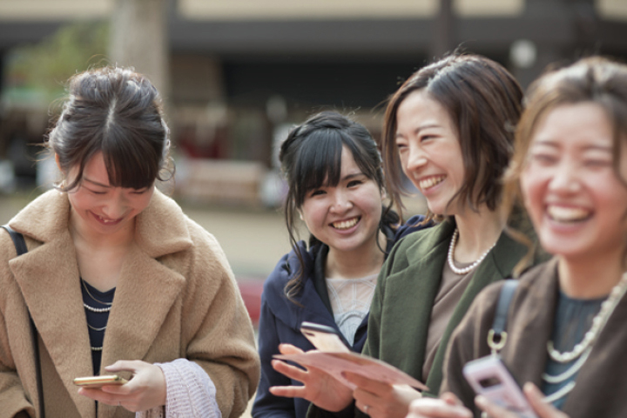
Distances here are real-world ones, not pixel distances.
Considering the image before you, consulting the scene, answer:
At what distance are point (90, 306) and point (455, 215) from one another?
127 cm

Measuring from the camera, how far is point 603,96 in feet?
4.78

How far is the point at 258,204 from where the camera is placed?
1532 centimetres

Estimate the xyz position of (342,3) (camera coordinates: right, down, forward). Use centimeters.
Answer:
(53, -374, 1345)

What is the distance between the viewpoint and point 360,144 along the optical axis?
282 cm

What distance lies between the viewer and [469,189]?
214 centimetres

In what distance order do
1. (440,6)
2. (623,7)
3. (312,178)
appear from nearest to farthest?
1. (312,178)
2. (440,6)
3. (623,7)

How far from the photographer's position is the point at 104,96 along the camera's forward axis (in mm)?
2398

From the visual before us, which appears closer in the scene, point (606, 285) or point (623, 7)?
point (606, 285)

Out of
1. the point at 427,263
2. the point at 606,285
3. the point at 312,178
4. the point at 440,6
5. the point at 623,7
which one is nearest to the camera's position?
the point at 606,285

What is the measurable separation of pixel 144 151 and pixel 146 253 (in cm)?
42

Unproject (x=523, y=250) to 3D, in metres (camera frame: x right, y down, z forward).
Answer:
(0.58, 0.11, 2.03)

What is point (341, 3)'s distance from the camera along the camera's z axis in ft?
44.2

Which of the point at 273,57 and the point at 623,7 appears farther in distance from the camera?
the point at 273,57

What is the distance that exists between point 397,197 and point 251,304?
536cm

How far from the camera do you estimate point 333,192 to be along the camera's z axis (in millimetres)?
2746

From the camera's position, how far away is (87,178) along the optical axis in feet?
7.60

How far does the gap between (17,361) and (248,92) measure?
1312 centimetres

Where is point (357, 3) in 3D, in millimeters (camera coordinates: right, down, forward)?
(795, -3722, 13336)

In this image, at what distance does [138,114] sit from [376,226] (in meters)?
0.99

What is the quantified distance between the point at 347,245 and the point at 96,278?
2.97ft

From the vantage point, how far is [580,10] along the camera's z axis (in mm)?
11375

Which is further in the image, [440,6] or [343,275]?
[440,6]
